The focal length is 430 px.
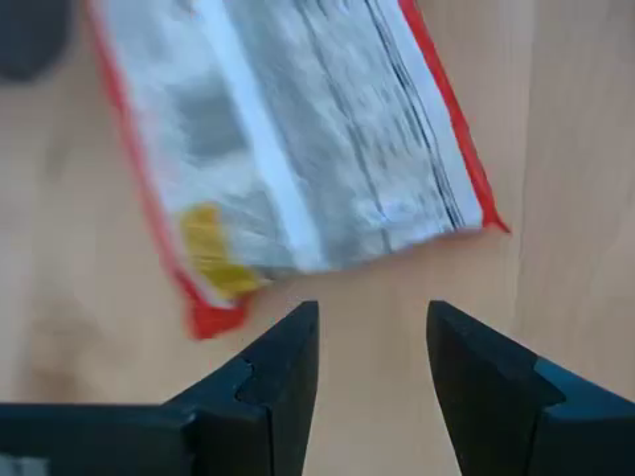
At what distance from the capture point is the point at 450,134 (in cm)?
13.4

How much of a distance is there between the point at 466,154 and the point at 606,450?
105mm

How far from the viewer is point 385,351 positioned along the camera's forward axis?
152mm

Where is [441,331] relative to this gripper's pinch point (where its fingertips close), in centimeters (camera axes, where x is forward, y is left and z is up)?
(-1.8, -1.3, 0.0)

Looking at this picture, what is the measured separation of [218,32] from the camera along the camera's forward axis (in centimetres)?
13.6

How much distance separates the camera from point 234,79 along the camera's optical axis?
0.134 metres

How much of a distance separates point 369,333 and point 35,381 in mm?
125

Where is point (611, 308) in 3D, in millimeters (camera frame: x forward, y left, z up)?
(149, -106, -25)

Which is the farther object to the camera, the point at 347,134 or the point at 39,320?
the point at 39,320

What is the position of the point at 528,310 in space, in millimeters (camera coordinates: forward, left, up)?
(150, -76, -26)

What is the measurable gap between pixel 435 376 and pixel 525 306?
0.237 ft

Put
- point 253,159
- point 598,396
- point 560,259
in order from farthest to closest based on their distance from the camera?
point 560,259 > point 253,159 > point 598,396

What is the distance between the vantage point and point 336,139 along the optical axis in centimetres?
13.3

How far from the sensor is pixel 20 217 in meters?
0.169

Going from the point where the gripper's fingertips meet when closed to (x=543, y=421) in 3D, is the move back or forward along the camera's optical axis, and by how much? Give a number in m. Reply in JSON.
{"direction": "back", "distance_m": 0.054}

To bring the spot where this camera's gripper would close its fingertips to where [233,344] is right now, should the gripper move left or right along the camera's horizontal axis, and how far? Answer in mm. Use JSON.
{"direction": "left", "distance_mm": 44}

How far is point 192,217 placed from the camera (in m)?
0.132

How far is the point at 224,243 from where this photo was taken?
0.131m

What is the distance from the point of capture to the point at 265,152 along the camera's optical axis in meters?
0.131

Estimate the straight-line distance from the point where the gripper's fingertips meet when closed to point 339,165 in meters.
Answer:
0.049

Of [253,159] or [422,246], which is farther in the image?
[422,246]

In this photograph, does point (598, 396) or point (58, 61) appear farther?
point (58, 61)

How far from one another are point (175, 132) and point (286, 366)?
9.3 centimetres

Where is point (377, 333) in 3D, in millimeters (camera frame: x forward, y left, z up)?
(153, -22, -34)

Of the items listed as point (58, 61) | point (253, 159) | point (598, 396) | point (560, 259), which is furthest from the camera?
point (58, 61)

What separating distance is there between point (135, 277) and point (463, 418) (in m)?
0.128
